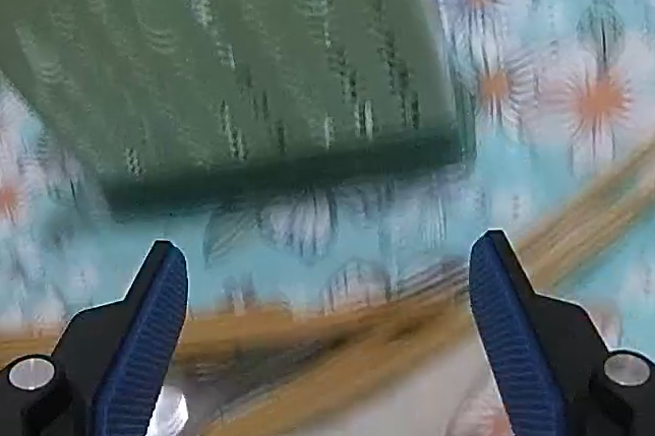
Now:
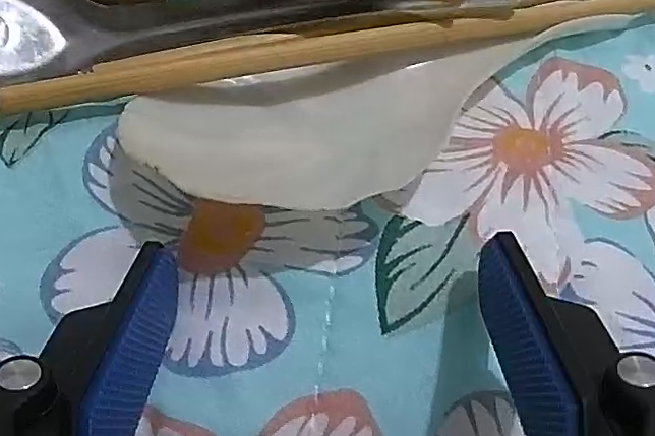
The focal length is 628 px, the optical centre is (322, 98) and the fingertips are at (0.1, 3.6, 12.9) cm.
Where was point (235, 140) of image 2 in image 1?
out of view
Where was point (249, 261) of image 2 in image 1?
out of view
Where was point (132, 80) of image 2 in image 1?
out of view
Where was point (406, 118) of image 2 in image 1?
[424, 417]
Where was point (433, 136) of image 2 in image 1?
[444, 432]
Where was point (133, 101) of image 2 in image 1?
out of view
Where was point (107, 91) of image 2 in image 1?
out of view
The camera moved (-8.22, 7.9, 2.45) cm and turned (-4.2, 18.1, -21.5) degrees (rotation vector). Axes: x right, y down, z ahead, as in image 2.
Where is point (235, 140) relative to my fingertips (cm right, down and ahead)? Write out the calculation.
Same point in image 1: out of view, so can't triangulate
Depth ≈ 14.0 cm
Right of the camera = (x - centre x) × depth / focal length = (235 - 322) × 14.0 / 628 = -1.9 cm
Down from the camera = (y - centre y) × depth / focal length = (140 - 98) × 14.0 / 628 = 0.9 cm
Offset = (right, down, depth) - fingertips = (-1.9, 0.9, 14.0) - (0.1, 3.6, 12.9) = (-2.0, -2.7, 1.1) cm
Between the fingers? no
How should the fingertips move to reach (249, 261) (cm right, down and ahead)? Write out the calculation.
Same point in image 1: out of view, so can't triangulate
Depth ≈ 12.3 cm
Right of the camera = (x - centre x) × depth / focal length = (249 - 322) × 12.3 / 628 = -1.4 cm
Down from the camera = (y - centre y) × depth / focal length = (261 - 98) × 12.3 / 628 = 3.2 cm
Offset = (right, down, depth) - fingertips = (-1.4, 3.2, 12.3) - (0.1, 3.6, 12.9) = (-1.5, -0.4, -0.6) cm
Between the fingers? yes
